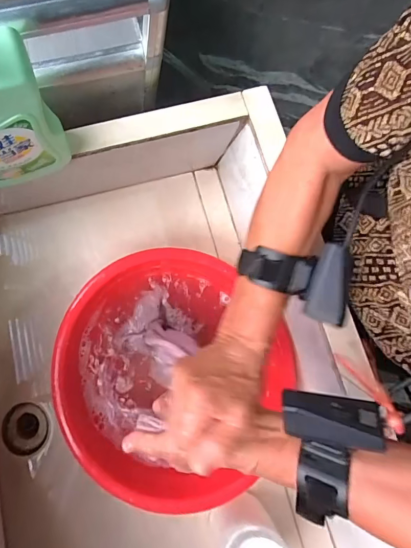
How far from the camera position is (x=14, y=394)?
1.871ft

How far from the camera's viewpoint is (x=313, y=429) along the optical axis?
0.350 metres

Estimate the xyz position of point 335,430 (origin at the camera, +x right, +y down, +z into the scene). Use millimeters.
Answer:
(89, 107, 347)

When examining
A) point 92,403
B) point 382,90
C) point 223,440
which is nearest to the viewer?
point 382,90

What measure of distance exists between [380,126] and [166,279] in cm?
36.9

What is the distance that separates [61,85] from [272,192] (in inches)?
10.39

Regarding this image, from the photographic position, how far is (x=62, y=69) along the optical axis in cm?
35.4

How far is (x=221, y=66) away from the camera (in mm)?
1401

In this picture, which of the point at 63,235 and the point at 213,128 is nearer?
the point at 213,128

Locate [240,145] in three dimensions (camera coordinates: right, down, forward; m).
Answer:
(0.046, -0.194, 0.530)

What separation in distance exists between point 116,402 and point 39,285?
0.211 meters

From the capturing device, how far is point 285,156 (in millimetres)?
358

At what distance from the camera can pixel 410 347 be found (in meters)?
0.441

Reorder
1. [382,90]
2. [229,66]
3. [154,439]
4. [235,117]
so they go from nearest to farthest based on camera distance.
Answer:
1. [382,90]
2. [154,439]
3. [235,117]
4. [229,66]

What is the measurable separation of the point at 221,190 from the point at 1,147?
408 mm

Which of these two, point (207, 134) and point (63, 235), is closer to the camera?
point (207, 134)

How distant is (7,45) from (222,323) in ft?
1.046

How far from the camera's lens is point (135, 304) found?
1.886ft

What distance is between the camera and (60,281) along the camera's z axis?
59.6cm

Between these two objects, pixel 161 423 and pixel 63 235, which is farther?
pixel 63 235

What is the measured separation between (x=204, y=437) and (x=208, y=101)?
37.0cm

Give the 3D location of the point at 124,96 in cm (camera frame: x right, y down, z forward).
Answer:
(-10.8, -24.2, 44.8)

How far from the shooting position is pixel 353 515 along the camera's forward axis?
364 millimetres
